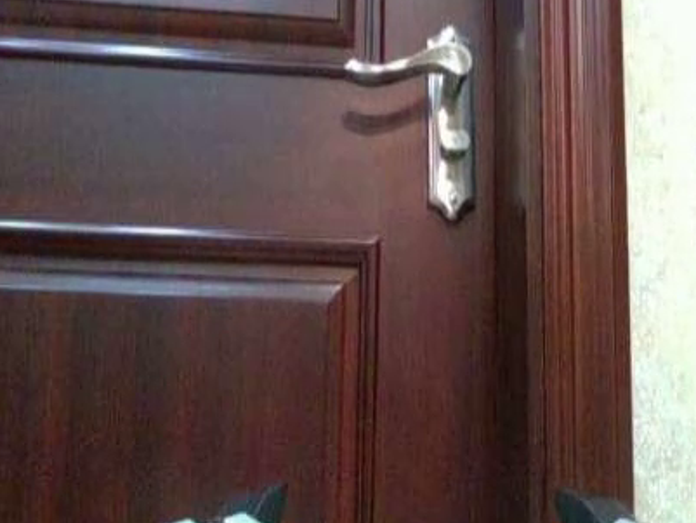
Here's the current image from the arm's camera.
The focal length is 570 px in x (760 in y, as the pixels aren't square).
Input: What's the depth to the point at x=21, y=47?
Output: 22.6 in
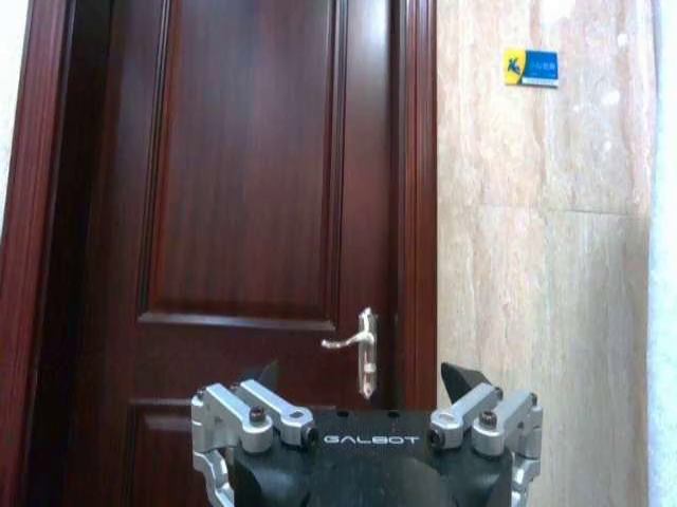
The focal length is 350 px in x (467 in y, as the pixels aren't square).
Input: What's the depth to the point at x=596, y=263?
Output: 28.4 in
